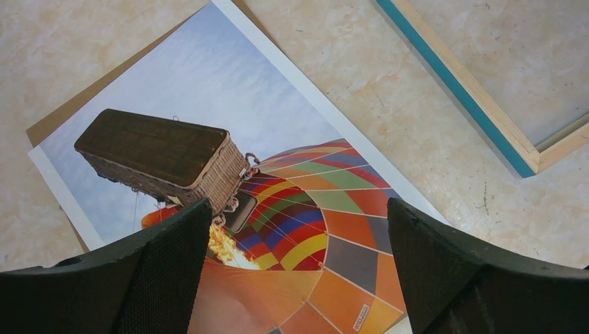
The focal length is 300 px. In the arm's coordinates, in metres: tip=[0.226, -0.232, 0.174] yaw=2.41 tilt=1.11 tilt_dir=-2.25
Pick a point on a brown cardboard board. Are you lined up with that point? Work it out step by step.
Brown cardboard board: at (44, 128)
Going straight down, the gripper lands at: (316, 222)
Gap right in the picture ≈ -0.327 m
Gap up in the picture ≈ 0.112 m
Picture right, in the arm's axes = (cos(yaw), sin(yaw)) = (cos(2.41), sin(2.41)) = (-0.744, 0.668)
Picture up, in the arm's axes = (-sin(yaw), cos(yaw)) = (-0.668, -0.744)
Move = gap right × picture right + gap up × picture up = -0.327 × (-0.744, 0.668) + 0.112 × (-0.668, -0.744) = (0.168, -0.302) m
New position = tip + move = (0.226, -0.232) + (0.168, -0.302) = (0.394, -0.534) m
Distance to move = √(0.168² + (-0.302)²) = 0.346 m
Lined up (within 0.02 m)? 0.346 ≥ 0.02, so no
